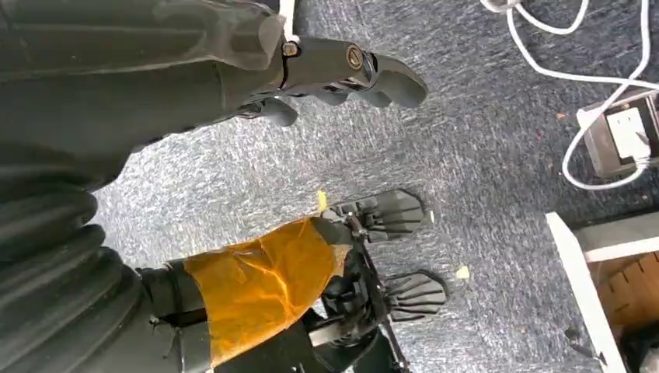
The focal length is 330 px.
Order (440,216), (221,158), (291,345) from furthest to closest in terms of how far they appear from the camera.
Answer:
(221,158), (440,216), (291,345)

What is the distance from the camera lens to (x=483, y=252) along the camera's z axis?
69.6cm

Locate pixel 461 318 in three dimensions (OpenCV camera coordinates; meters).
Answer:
(0.289, 0.296, 0.752)

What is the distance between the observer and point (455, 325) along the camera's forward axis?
2.500ft

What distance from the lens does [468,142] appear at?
661 millimetres

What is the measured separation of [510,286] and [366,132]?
44.8 centimetres

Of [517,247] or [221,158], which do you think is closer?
[517,247]

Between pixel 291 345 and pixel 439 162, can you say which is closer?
pixel 291 345

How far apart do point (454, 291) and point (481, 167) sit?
28.8 cm

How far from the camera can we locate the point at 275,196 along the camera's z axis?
90.5cm

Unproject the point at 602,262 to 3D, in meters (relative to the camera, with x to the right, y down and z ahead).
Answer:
(0.473, 0.131, 0.579)

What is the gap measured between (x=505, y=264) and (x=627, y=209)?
227mm

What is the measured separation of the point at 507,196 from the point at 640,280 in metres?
0.248

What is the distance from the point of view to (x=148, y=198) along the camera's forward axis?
1154 mm

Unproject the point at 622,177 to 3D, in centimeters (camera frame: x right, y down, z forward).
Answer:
(49.1, -1.8, 55.9)

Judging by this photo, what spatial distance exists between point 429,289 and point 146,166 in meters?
0.978

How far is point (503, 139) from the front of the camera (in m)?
0.633

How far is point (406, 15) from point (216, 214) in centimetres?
75.4

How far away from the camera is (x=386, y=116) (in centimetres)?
72.3

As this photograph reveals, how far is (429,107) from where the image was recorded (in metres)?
0.681

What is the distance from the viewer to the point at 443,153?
68.7 cm

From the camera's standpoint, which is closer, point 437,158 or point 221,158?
point 437,158

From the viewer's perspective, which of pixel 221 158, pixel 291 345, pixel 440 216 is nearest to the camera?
pixel 291 345
